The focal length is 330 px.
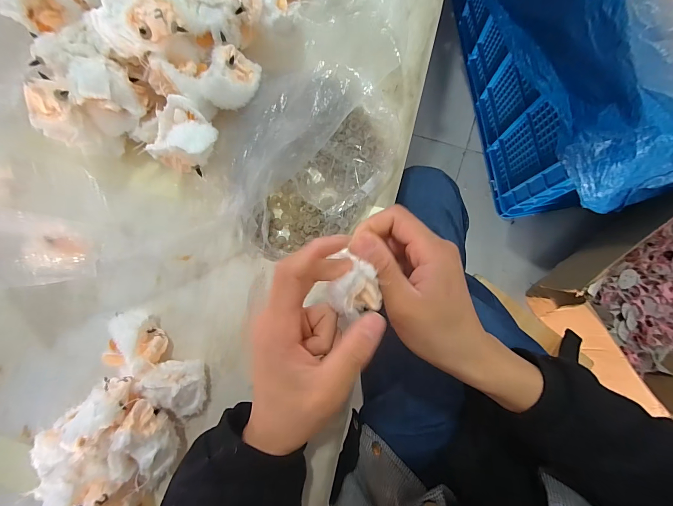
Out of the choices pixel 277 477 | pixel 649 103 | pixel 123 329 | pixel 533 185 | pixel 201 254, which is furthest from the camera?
pixel 533 185

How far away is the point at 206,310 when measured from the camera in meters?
0.313

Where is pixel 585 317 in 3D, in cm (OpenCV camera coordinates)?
(53.7, 13.8, 70.4)

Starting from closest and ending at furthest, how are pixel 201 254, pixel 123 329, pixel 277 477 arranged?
pixel 277 477
pixel 123 329
pixel 201 254

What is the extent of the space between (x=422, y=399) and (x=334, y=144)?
0.970 ft

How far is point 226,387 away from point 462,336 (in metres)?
0.210

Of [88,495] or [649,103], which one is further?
[649,103]

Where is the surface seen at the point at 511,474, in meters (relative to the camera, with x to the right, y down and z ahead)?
(0.170, 0.215, 0.318)

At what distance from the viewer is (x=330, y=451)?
28.9 cm

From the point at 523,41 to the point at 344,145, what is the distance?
63.1cm

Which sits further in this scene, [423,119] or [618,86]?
[423,119]

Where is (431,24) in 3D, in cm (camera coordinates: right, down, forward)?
(9.2, -22.1, 31.7)

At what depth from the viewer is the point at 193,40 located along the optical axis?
0.289 meters

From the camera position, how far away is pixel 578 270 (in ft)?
2.779

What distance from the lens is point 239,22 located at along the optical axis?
29.1cm

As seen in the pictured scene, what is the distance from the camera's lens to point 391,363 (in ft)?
1.272

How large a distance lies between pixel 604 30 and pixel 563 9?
11.4cm

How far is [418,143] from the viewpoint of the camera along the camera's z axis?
1037mm

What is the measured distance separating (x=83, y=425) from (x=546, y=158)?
35.82 inches

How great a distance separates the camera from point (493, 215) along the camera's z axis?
39.17 inches

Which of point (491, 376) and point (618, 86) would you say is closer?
point (491, 376)

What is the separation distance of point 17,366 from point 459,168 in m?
1.064

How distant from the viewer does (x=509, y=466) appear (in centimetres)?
32.1
